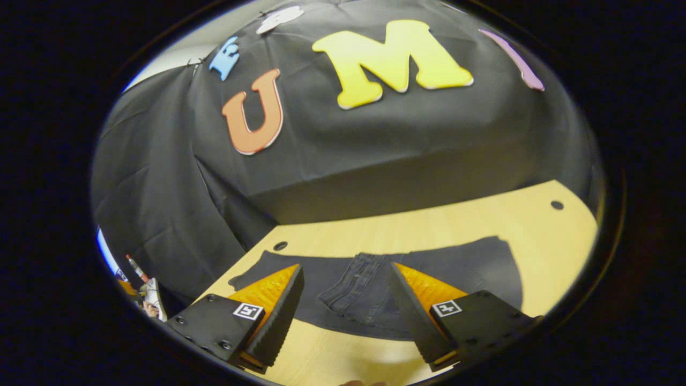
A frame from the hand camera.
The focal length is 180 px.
1. Find the distance between the jeans located at x=375, y=292 and the camera. A rough figure will do.
The camera is separated from the jeans located at x=375, y=292 by 25 cm.
2. In this picture, how far from the camera is the spot at x=235, y=129? A rough figure will do.
The distance from the camera to the spot at x=235, y=129 is 46 cm.
3. Identify the one closer to the camera: the spot at x=318, y=94 or the spot at x=440, y=105.
Between the spot at x=318, y=94 and the spot at x=440, y=105, the one more in the foreground is the spot at x=440, y=105.
4. Give me the range from the camera to the spot at x=428, y=124. A rough figure will do.
In camera coordinates, the spot at x=428, y=124 has a depth of 32 cm.
5. From the camera, how far is the spot at x=442, y=275? A rough figure will do.
From the lens, the spot at x=442, y=275 is about 23 cm away.
6. What's the z-distance of the spot at x=199, y=218 from the camera? A rough figure will do.
The spot at x=199, y=218 sits 51 cm from the camera.
